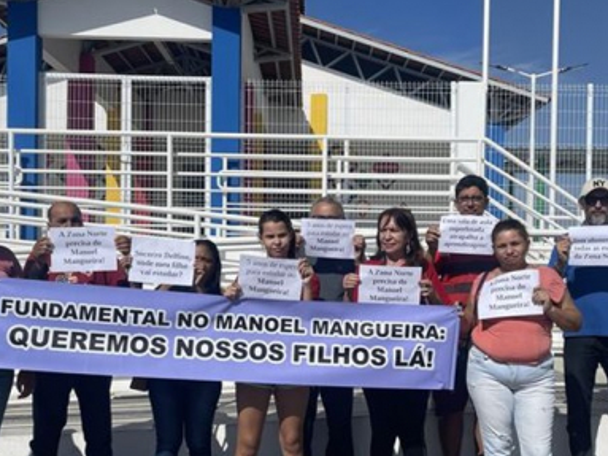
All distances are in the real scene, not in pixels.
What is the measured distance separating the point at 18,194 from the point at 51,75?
5804 millimetres

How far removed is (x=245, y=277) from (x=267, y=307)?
23 centimetres

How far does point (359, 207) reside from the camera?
1036 centimetres

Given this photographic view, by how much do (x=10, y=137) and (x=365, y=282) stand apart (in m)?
8.24

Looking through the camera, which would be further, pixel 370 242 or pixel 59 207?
pixel 370 242

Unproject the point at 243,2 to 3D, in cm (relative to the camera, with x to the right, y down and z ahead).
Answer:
(-103, -386, 1308)

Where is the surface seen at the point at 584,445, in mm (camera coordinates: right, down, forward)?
(1842, 1425, 4845)

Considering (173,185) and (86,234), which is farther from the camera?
(173,185)

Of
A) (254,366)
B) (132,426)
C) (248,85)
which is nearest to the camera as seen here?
(254,366)

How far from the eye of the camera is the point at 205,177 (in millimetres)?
11391

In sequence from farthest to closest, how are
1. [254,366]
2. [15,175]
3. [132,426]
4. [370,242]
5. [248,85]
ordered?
[248,85]
[15,175]
[370,242]
[132,426]
[254,366]

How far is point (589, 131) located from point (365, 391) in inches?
333

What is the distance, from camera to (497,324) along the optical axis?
412 centimetres

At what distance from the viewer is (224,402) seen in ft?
20.4

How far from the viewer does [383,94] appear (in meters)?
13.2

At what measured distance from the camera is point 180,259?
4359 mm

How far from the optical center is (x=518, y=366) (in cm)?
404

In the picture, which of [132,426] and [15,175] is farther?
[15,175]

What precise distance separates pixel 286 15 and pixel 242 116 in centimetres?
222

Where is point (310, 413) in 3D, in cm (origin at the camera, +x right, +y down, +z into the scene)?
(4, 121, 486)

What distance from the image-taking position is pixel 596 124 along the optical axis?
11.6 meters

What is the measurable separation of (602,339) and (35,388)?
352 centimetres

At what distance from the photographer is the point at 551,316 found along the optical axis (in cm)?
402
